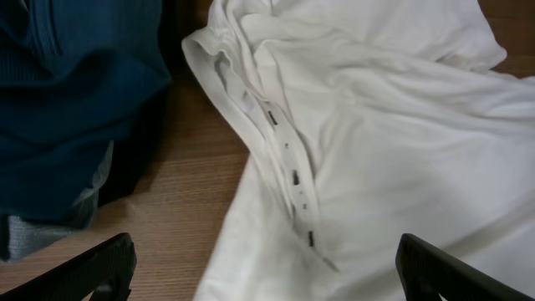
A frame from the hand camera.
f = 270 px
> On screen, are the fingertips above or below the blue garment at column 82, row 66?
below
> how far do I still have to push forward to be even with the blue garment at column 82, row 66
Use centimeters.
7.4
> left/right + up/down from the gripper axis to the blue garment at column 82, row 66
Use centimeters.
left: 9.6, up: 5.0
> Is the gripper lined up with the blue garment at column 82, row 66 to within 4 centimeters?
no
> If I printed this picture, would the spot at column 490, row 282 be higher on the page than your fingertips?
no
